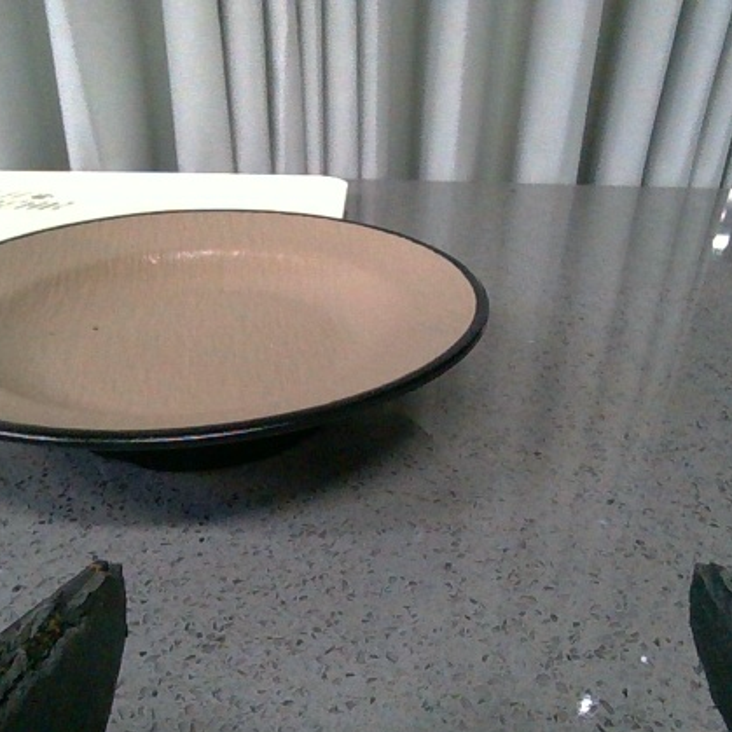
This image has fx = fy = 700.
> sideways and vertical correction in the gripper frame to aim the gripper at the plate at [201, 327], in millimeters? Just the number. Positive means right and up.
-69, -47
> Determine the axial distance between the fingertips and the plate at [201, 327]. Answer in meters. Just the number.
0.215
